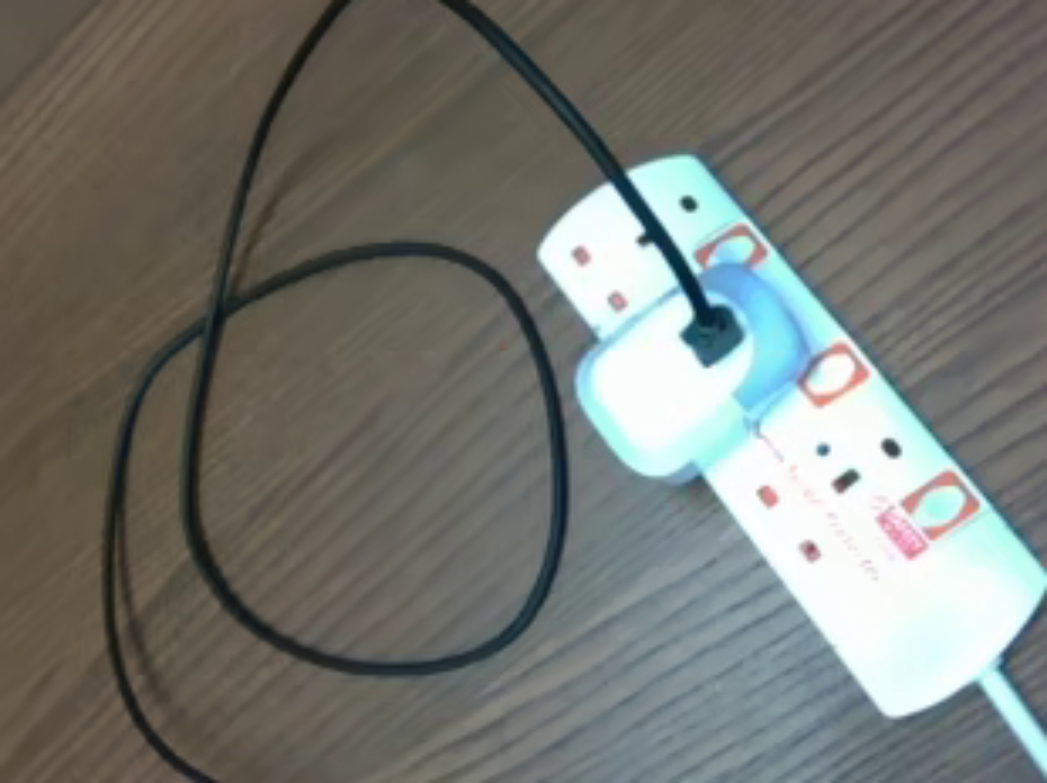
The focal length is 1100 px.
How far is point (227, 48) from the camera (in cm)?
48.7
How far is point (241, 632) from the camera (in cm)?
45.7
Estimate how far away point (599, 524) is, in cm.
40.4
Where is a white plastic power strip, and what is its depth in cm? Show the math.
Position in the image: (916, 578)
Endpoints: (811, 620), (973, 482)
Size in pixels = sqrt((973 - 811)**2 + (620 - 482)**2) = 213 px
Physical size ~ 6.6 cm
Distance from the camera = focal length * physical size / size in pixels = 1100 * 6.6 / 213 = 34.1 cm
